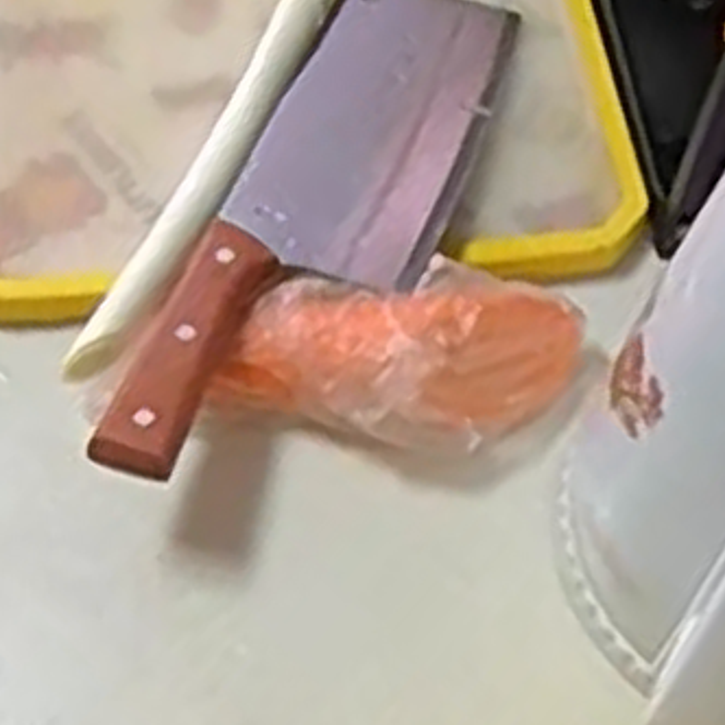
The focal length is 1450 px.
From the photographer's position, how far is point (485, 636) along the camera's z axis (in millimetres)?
541

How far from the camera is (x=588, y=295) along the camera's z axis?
607 mm

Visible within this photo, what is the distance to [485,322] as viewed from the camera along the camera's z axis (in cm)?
54.6

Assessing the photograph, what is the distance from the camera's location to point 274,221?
0.577 m

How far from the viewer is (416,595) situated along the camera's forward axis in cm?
54.7

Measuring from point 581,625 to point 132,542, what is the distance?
170mm

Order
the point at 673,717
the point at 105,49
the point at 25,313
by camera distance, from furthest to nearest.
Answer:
the point at 105,49 → the point at 25,313 → the point at 673,717

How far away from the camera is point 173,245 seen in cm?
57.1

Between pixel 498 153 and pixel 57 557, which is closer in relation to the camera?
pixel 57 557

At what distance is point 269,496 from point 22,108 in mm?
213

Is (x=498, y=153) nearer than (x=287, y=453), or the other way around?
(x=287, y=453)

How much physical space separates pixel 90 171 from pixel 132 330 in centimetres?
9.8

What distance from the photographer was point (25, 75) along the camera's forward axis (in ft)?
2.107

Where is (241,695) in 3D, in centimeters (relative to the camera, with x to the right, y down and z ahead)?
(-4.3, 11.8, 52.5)

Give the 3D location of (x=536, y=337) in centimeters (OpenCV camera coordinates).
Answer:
(6.6, -1.0, 55.4)

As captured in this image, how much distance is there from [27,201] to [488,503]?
231mm

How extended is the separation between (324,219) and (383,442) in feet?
0.314

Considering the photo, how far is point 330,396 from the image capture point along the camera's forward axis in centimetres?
54.2

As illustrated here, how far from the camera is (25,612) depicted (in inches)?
21.28

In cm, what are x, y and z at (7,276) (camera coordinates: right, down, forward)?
(-14.5, -3.5, 58.9)

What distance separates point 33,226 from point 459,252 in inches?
7.05

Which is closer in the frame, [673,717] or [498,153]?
[673,717]

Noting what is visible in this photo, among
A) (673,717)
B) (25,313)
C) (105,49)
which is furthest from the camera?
(105,49)
